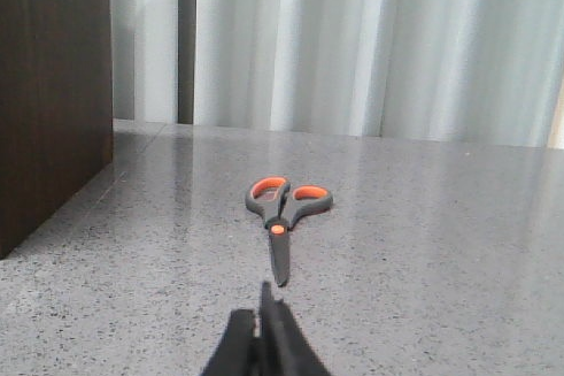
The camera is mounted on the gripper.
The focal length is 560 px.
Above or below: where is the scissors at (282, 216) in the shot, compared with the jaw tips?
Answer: Above.
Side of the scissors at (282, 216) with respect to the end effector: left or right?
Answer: Right.
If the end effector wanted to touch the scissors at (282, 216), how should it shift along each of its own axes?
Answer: 1.9 cm to the right, 11.0 cm down, 33.3 cm forward.
